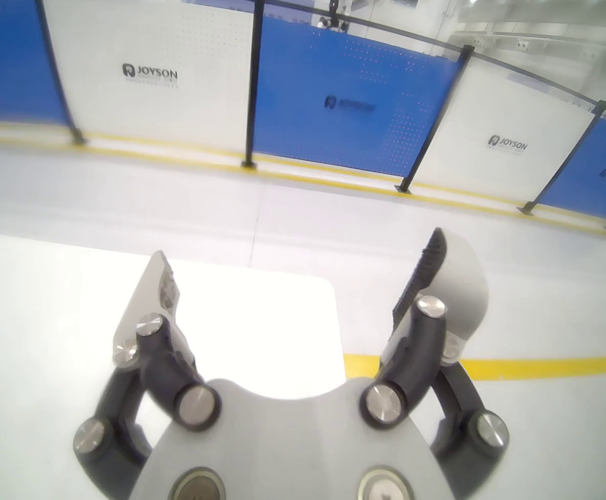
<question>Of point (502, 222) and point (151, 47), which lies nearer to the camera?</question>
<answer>point (151, 47)</answer>
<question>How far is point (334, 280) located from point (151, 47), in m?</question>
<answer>2.0 metres</answer>
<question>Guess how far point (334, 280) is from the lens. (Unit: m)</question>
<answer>1.4 metres</answer>
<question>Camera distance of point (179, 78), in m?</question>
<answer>1.7 metres</answer>
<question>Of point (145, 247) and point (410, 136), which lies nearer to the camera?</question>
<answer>point (145, 247)</answer>
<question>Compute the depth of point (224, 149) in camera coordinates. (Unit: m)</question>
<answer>2.0 metres</answer>
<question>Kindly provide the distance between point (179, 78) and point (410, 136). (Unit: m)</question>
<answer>1.9 metres</answer>
